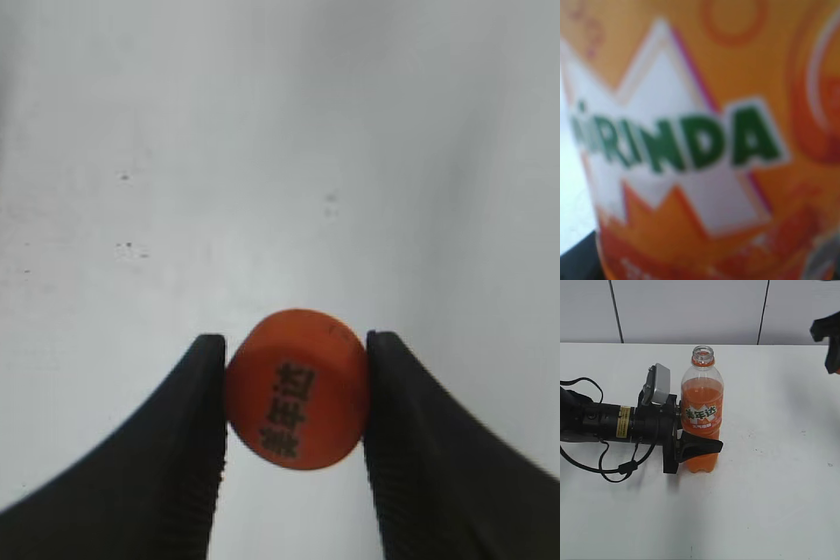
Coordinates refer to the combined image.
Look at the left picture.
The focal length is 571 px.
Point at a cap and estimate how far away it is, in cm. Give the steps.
Location: (298, 389)
Edge pixels: (296, 309), (296, 469)
Apparent span = 469 − 309 = 160 px
Real span ≈ 3.1 cm
Distance = focal length × real span ÷ apparent span = 571 × 3.1 ÷ 160 = 11.1 cm
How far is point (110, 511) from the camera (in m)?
0.06
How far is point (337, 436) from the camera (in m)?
0.11
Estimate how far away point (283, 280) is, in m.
0.31
